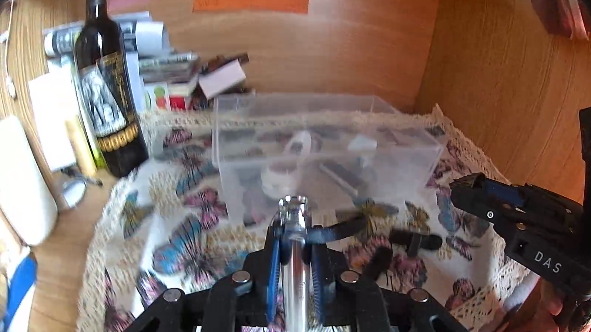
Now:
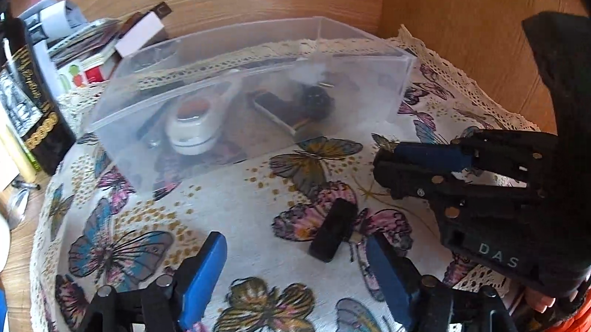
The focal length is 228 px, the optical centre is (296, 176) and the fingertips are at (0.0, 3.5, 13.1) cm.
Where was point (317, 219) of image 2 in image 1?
[366, 257]
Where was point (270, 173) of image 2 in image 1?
[335, 221]
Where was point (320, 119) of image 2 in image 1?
[370, 186]
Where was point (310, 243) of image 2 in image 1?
[361, 272]
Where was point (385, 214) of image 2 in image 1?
[410, 259]
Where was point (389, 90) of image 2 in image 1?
[422, 170]
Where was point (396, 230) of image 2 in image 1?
[416, 270]
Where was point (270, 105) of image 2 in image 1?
[335, 170]
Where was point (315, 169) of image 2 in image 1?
[366, 223]
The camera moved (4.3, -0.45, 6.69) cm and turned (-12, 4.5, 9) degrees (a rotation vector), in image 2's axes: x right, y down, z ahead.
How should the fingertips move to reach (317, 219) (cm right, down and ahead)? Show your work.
Match in image 1: (366, 257)
Lens distortion: too large to triangulate
Estimated depth ≈ 14.3 cm
Right of the camera = (x − centre x) × depth / focal length = (317 − 296) × 14.3 / 228 = 1.3 cm
Down from the camera = (y − centre y) × depth / focal length = (219 − 176) × 14.3 / 228 = 2.7 cm
From the fingertips = (right, down, depth) − fingertips = (1.3, 2.7, 14.3) − (0.0, 3.5, 13.1) = (1.3, -0.8, 1.2) cm
If I closed now, would that point be between the fingertips? maybe
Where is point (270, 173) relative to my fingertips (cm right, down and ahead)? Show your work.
Match in image 1: (335, 221)
Lens distortion: small
Corrected for the turn = (335, 221) rotated by (12, -4.5, -9) degrees = (319, 168)
Disparity in x = 319 − 270 = 49 px
Pixels from centre = 319 − 296 = 23 px
Depth = (focal length × move right − pixels from centre × move ahead) / disparity = (228 × 4.3 − 23 × 6.69) / 49 = (980.4 − 153.87) / 49 = 826.53 / 49 = 16.9 cm
Right of the camera = (x − centre x) × depth / focal length = (270 − 296) × 16.9 / 228 = -1.9 cm
Down from the camera = (y − centre y) × depth / focal length = (173 − 176) × 16.9 / 228 = -0.2 cm
From the fingertips = (right, down, depth) − fingertips = (-1.9, -0.2, 16.9) − (0.0, 3.5, 13.1) = (-1.9, -3.7, 3.8) cm
If I closed now, would that point be between the fingertips? no
